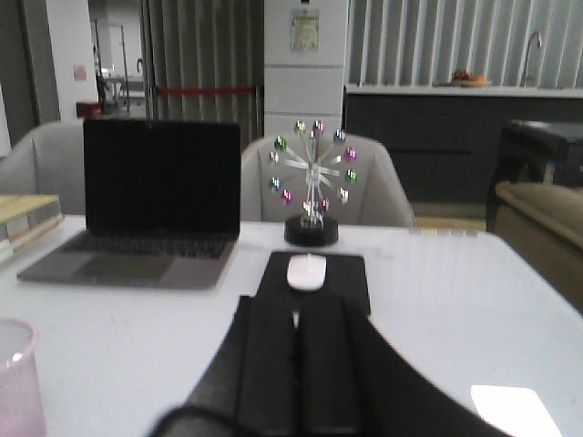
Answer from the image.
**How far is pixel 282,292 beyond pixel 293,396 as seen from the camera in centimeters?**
57.1 centimeters

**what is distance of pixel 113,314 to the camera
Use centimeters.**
59.3 centimeters

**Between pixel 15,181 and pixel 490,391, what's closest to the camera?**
pixel 490,391

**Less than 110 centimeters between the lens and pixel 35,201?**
yes

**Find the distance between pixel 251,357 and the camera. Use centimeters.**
9.0 centimeters

